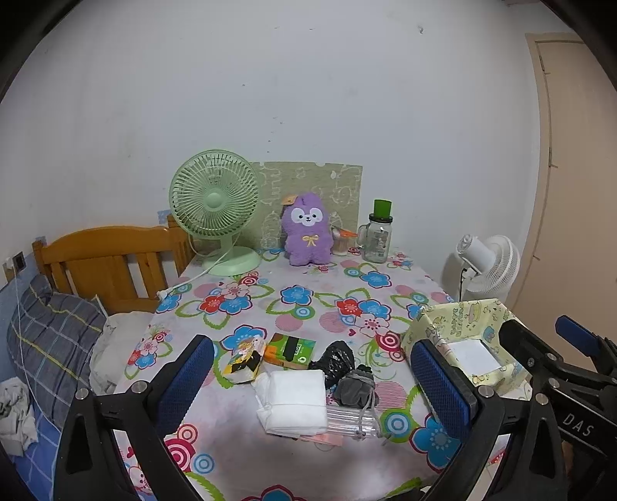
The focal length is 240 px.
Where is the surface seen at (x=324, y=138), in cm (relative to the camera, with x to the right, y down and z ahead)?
(4.4, -41.1, 66.6)

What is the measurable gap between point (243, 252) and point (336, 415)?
0.556m

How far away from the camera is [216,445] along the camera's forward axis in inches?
8.61

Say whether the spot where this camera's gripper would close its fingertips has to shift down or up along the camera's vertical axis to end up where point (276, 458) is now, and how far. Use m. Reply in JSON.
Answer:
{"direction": "down", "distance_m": 0.190}

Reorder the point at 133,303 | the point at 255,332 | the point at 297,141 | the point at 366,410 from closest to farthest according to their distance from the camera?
the point at 366,410 → the point at 255,332 → the point at 297,141 → the point at 133,303

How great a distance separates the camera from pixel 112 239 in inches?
25.05

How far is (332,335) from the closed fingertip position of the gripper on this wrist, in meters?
0.311

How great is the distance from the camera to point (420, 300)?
0.531m

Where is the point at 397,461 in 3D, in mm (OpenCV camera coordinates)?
(106, 234, 205)

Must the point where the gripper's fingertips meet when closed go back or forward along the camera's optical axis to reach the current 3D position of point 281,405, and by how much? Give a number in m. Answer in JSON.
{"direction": "forward", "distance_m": 0.105}

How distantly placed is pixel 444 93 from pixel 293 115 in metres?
0.595

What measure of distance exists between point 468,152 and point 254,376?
1.050 meters

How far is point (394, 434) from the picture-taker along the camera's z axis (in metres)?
0.242

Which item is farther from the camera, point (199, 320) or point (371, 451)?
point (199, 320)

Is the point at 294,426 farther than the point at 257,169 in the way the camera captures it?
No

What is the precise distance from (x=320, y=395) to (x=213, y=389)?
16.7cm

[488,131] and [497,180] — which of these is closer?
[488,131]

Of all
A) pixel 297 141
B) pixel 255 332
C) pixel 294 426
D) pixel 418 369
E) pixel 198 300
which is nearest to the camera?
pixel 418 369

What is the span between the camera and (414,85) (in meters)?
0.595

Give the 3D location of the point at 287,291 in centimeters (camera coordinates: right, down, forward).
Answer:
(-5.5, 5.2, 55.9)

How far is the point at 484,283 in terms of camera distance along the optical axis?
0.737 meters

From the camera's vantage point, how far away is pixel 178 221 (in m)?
0.500

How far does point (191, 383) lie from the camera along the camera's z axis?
0.084 metres

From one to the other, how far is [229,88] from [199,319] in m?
0.669

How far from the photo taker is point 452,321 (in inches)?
13.78

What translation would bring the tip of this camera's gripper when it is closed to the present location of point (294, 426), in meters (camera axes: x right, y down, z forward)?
(-0.018, 0.138, 0.090)

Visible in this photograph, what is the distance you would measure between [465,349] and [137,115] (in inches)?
43.71
